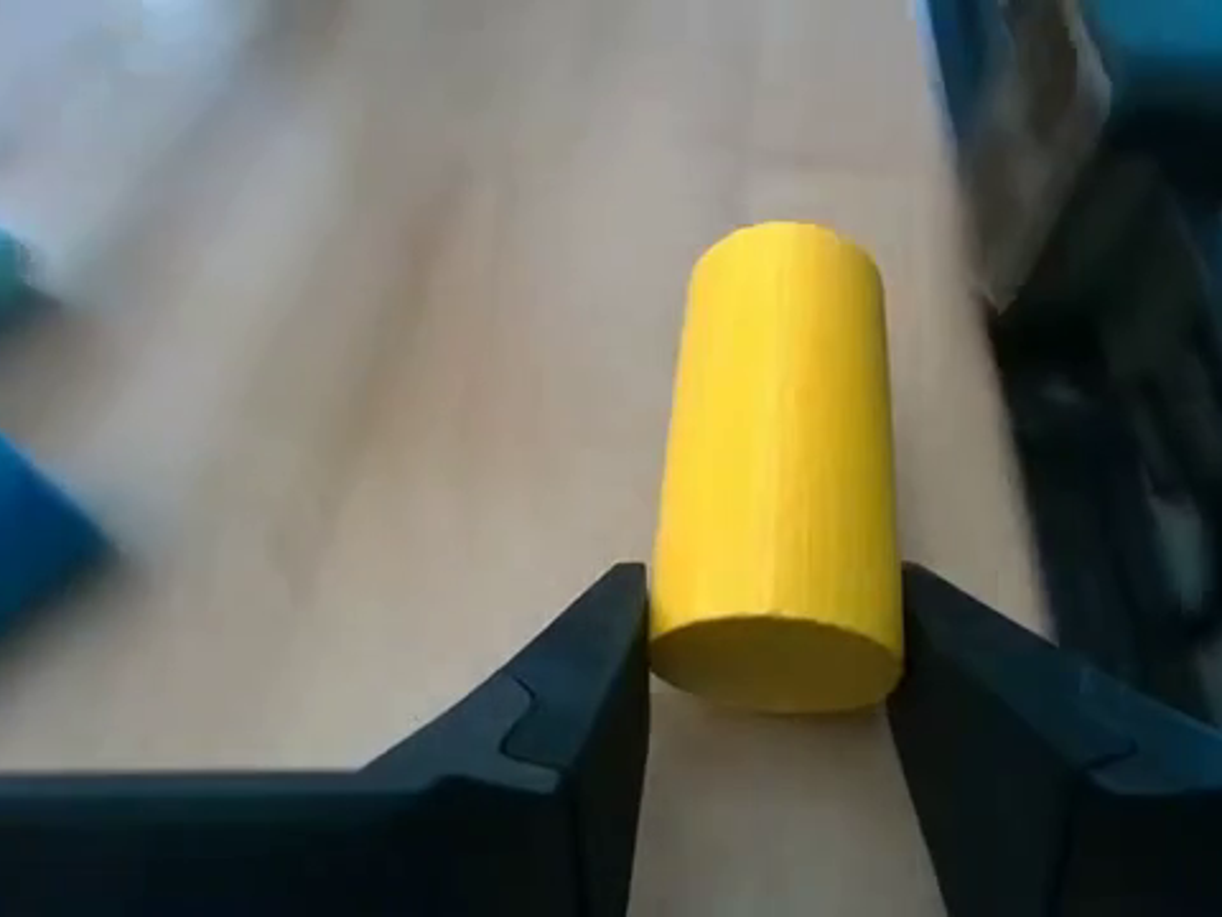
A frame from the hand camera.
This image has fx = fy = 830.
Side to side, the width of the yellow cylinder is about 26mm.
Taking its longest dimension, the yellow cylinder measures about 63mm.
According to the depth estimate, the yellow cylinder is 89mm from the camera.
